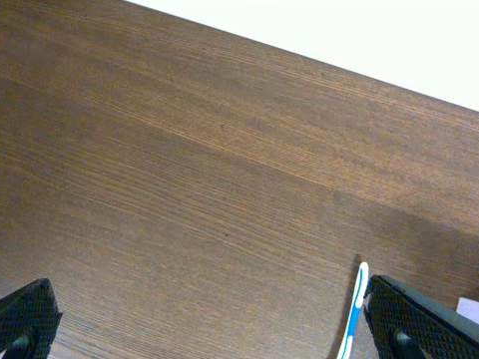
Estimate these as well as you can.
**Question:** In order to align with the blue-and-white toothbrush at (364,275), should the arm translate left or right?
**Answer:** Right

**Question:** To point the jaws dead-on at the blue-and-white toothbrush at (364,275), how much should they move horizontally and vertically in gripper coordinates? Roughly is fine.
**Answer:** Right by 0.17 m, then down by 0.18 m

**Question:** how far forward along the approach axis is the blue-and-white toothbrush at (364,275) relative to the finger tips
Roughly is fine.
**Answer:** Approximately 0.21 m

